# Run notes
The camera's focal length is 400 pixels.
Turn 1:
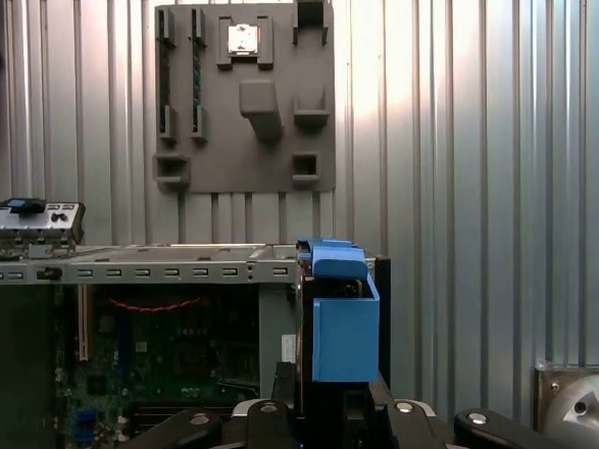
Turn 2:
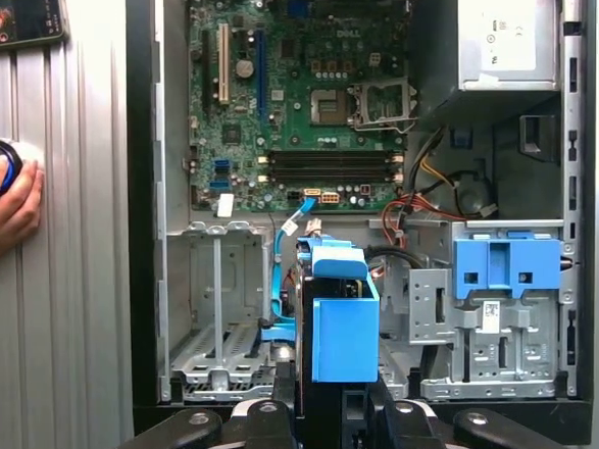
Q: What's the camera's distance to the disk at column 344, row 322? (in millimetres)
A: 120 mm
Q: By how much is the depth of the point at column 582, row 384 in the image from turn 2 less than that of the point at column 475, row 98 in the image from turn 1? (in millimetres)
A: 165 mm
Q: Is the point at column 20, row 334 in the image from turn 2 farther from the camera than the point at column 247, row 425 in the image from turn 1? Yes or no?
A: yes
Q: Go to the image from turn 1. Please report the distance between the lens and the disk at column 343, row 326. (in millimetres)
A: 119 mm
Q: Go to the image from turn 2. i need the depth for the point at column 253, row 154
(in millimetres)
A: 458 mm
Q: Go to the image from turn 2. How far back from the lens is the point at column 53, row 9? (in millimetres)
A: 465 mm
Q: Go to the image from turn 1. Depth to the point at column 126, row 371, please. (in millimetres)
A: 462 mm
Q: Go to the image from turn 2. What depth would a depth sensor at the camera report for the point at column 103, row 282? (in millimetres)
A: 484 mm
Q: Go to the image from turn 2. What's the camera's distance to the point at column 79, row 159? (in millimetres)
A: 480 mm
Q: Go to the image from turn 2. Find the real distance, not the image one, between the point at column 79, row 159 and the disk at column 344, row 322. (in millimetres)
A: 465 mm
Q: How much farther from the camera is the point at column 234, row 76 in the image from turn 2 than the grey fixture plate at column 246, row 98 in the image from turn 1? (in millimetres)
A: 125 mm
